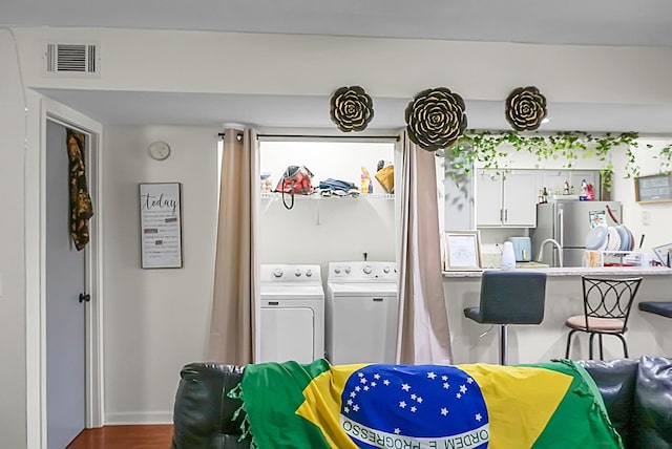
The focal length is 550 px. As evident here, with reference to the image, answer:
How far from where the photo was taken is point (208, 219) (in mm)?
3879

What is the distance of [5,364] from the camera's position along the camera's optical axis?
9.19 feet

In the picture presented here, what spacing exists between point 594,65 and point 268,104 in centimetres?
190

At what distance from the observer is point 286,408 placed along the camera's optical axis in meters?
1.80

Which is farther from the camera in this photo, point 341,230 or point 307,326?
point 341,230

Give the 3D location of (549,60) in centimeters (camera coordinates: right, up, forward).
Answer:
(123, 94, 315)

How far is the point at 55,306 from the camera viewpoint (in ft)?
10.7

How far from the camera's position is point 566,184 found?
21.7 ft

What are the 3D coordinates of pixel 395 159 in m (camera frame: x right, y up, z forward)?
(0.43, 0.47, 3.96)

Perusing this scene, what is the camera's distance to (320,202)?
5141mm

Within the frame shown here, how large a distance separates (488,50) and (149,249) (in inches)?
101

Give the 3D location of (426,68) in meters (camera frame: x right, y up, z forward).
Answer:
(0.51, 0.87, 3.07)

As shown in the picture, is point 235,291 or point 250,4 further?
point 235,291

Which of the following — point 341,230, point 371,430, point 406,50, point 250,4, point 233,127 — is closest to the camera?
point 371,430

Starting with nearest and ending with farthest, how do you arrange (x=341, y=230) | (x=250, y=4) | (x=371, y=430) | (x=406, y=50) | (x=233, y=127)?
(x=371, y=430) → (x=250, y=4) → (x=406, y=50) → (x=233, y=127) → (x=341, y=230)

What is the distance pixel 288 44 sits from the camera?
3.00 metres

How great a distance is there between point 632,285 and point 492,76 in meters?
2.09

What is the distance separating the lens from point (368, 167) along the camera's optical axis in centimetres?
518

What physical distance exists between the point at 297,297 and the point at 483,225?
310 centimetres

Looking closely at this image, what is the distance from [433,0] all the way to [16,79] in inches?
83.9

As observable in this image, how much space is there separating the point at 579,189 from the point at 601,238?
2.32 metres

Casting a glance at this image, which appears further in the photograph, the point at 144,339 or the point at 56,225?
the point at 144,339

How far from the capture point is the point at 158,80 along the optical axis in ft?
9.61
